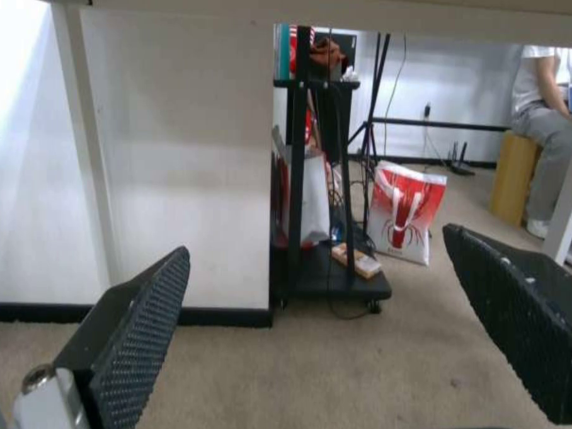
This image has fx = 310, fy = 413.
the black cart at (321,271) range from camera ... 1.087 metres
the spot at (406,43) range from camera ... 2.712 metres
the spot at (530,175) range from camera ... 1.727 metres
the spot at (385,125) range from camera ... 2.852 metres
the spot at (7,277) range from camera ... 0.882 metres
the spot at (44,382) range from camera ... 0.058 metres
